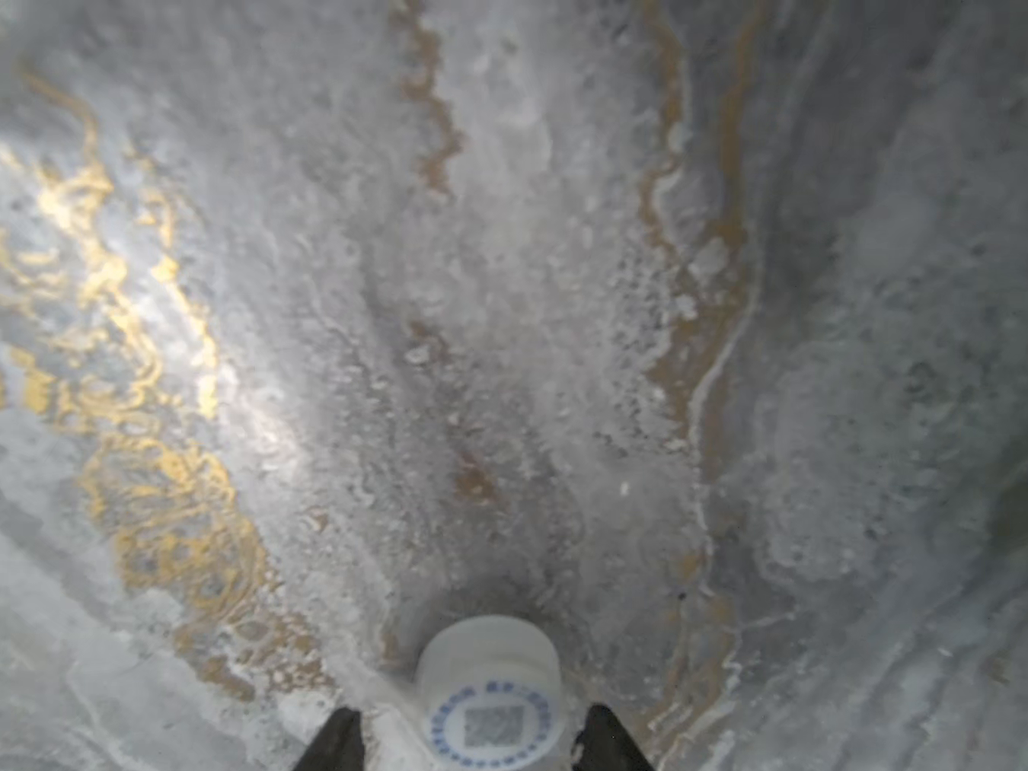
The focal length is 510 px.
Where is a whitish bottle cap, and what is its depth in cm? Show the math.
Position in the image: (492, 707)
Edges: (417, 708), (562, 682)
Span in the image = sqrt((562 - 417)^2 + (708 - 682)^2) = 147 px
True span ≈ 2.9 cm
Depth = focal length * true span / span in the image = 510 * 2.9 / 147 = 10.1 cm
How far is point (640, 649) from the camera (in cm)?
11.1
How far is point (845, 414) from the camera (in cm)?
9.0
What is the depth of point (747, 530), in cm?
10.0
